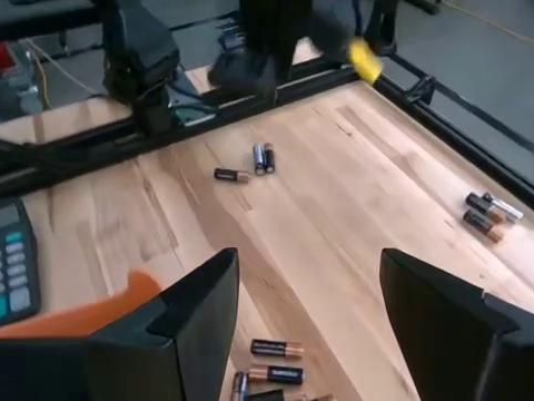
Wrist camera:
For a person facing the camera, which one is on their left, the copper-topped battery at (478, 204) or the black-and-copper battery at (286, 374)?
the copper-topped battery
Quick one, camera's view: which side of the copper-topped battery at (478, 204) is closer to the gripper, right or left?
left
